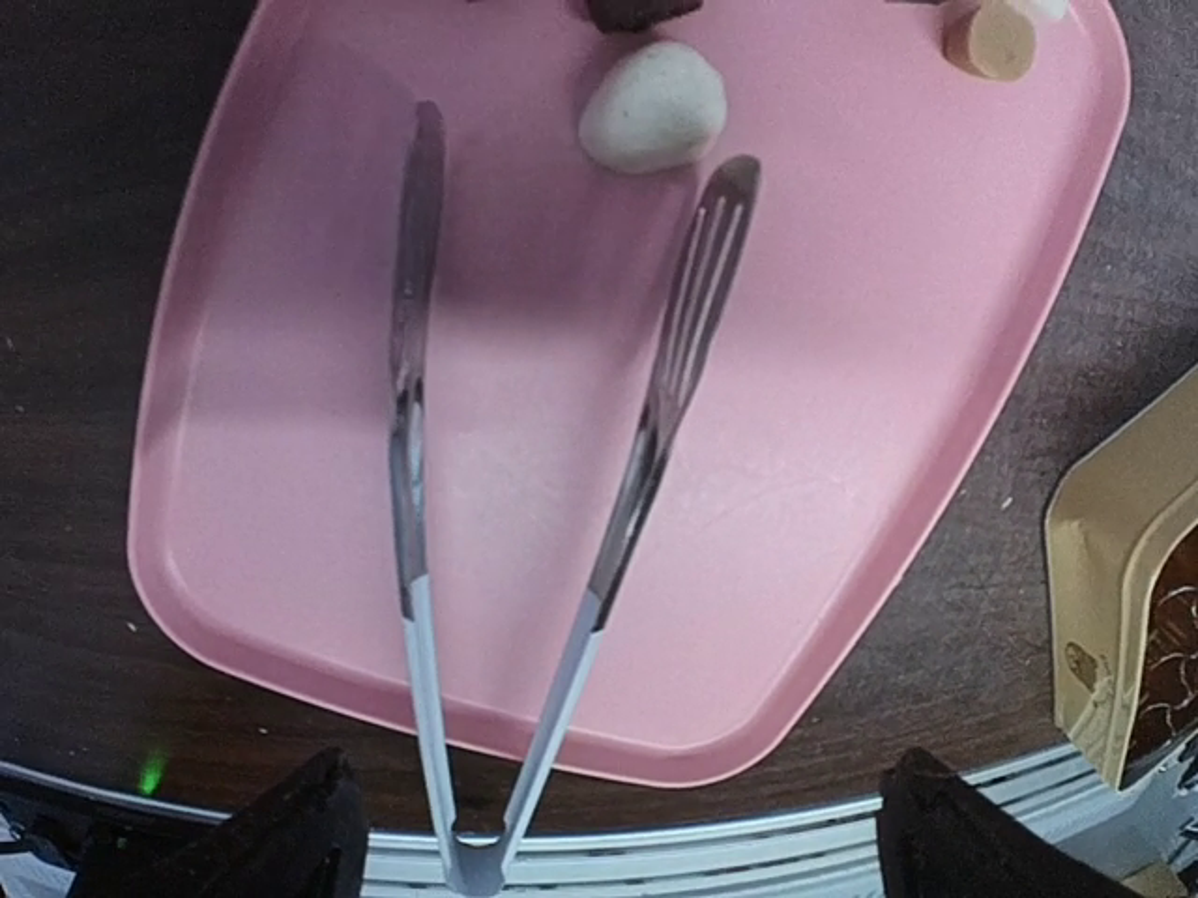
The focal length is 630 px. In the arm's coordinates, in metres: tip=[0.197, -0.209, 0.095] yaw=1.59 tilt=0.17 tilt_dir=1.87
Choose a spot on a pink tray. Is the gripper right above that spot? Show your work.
Pink tray: at (929, 195)
Going straight down, the gripper lands at: (571, 541)
Offset right in the image ≈ 0.099 m
Offset up in the image ≈ 0.098 m
Image right, in the arm's axes = (cos(yaw), sin(yaw)) = (cos(1.59), sin(1.59)) = (-0.019, 1.000)
Image up, in the arm's axes = (-sin(yaw), cos(yaw)) = (-1.000, -0.019)
Move = offset right · image right + offset up · image up = 0.099 · (-0.019, 1.000) + 0.098 · (-1.000, -0.019) = (-0.100, 0.097) m
Goal = tip + move = (0.197, -0.209) + (-0.100, 0.097) = (0.097, -0.112) m
Length of the move = √((-0.100)² + 0.097²) = 0.139 m
Lined up (within 0.02 m)? 0.139 ≥ 0.02, so no
